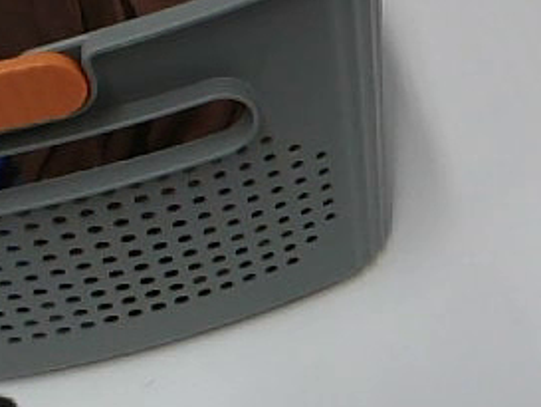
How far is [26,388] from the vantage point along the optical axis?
46.2cm

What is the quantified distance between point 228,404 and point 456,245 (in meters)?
0.134

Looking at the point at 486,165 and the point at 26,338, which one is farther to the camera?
the point at 486,165

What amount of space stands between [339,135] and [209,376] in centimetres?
13.5

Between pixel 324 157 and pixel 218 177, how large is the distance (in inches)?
1.74

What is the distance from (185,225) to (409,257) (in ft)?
0.430

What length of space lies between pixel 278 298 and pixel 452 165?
12.4cm

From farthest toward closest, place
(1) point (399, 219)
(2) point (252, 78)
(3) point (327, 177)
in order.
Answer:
(1) point (399, 219)
(3) point (327, 177)
(2) point (252, 78)

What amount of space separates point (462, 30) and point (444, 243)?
15.8 centimetres

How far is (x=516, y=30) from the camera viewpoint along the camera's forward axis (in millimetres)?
566

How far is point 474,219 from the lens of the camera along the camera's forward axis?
482mm

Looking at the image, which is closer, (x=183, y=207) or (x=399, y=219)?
(x=183, y=207)

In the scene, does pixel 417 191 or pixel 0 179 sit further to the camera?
pixel 417 191

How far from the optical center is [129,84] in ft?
1.076

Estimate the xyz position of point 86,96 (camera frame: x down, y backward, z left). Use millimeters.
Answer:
(-34, -319, 58)

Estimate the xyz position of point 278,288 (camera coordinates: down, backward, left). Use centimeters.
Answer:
(3.9, -44.8, -0.4)

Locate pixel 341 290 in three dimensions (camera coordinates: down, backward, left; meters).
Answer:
(0.042, -0.468, -0.034)

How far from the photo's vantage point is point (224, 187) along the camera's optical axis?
382 millimetres

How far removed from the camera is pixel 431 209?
49.0 centimetres

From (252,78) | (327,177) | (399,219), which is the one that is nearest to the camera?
(252,78)

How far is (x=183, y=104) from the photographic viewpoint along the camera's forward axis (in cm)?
33.3

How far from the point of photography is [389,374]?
0.435m

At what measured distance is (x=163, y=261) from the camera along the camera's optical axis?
0.409 meters
